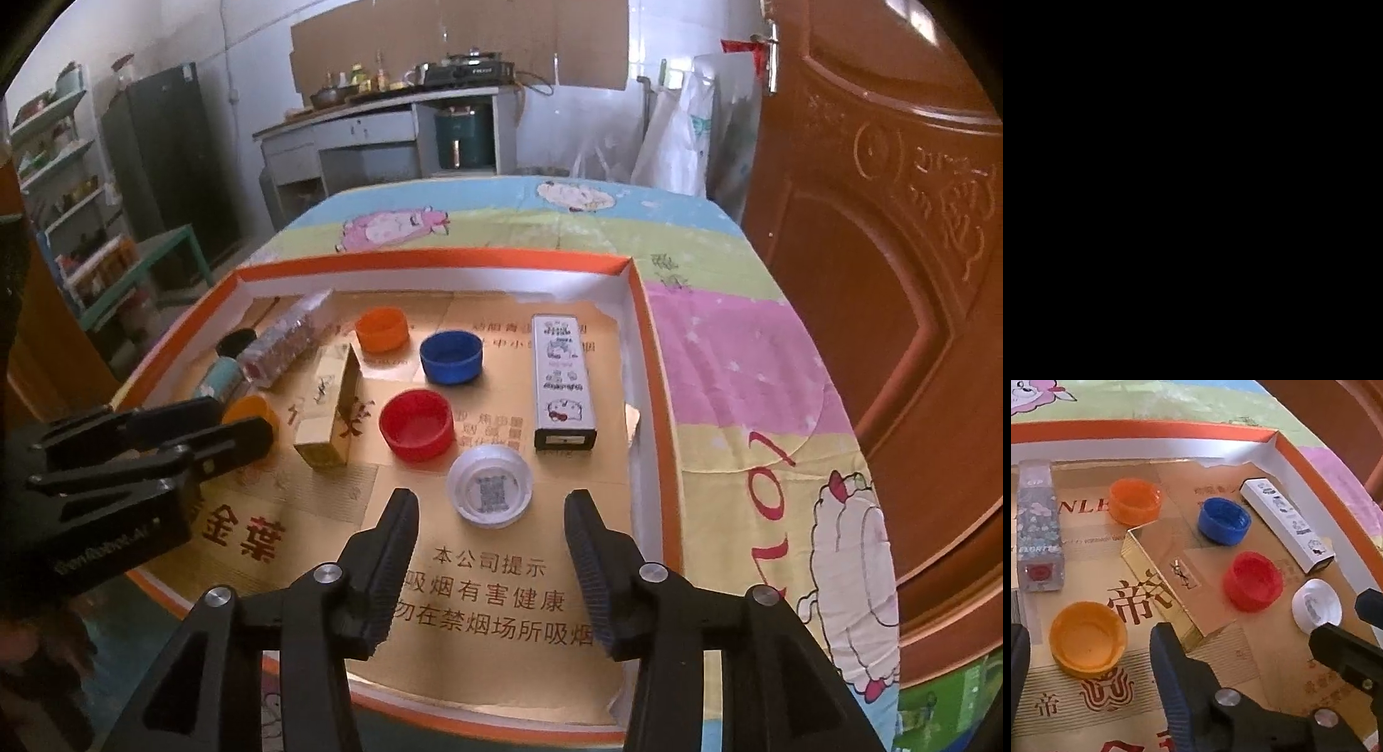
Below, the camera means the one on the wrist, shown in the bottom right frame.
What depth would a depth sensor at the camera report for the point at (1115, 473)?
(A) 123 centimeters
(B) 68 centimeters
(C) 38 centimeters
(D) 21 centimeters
(D)
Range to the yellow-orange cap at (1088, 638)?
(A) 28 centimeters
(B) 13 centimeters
(B)
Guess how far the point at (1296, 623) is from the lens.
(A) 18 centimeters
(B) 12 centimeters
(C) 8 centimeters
(A)
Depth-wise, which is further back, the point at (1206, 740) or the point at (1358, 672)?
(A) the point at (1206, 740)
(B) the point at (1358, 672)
(B)
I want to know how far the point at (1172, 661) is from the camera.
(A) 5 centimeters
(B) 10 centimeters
(B)
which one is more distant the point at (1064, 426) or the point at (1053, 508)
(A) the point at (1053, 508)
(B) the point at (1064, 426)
(B)
